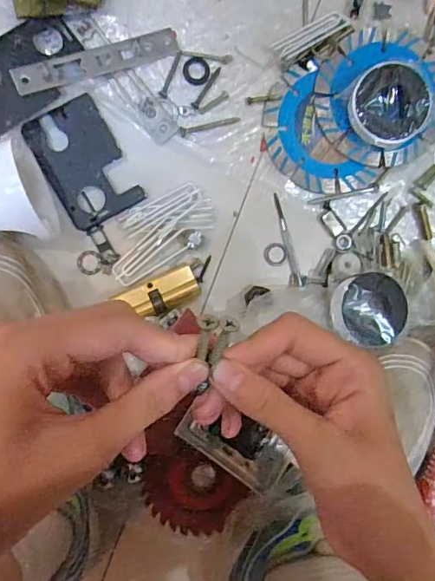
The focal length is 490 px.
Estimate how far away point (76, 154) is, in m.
0.379
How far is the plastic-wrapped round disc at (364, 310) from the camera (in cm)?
38.7
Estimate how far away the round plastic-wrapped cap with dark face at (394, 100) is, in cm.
38.8
